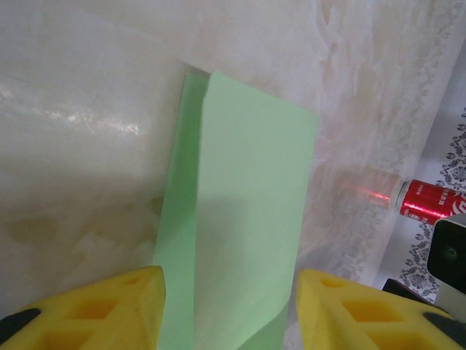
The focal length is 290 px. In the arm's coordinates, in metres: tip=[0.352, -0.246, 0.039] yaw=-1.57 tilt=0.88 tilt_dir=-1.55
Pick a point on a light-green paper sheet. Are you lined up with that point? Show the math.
Light-green paper sheet: at (231, 218)
Spot straight below the gripper: (188, 255)
Error right in the picture ≈ 0.023 m
Error up in the picture ≈ 0.006 m
Picture right, in the arm's axes = (cos(yaw), sin(yaw)) = (cos(-1.57), sin(-1.57)) = (0.001, -1.000)
Picture up, in the arm's axes = (-sin(yaw), cos(yaw)) = (1.000, 0.001)
Move = error right × picture right + error up × picture up = 0.023 × (0.001, -1.000) + 0.006 × (1.000, 0.001) = (0.006, -0.023) m
Goal = tip + move = (0.352, -0.246) + (0.006, -0.023) = (0.358, -0.269) m
Length of the move = √(0.006² + (-0.023)²) = 0.024 m
Lined up (within 0.02 m)? 0.024 ≥ 0.02, so no
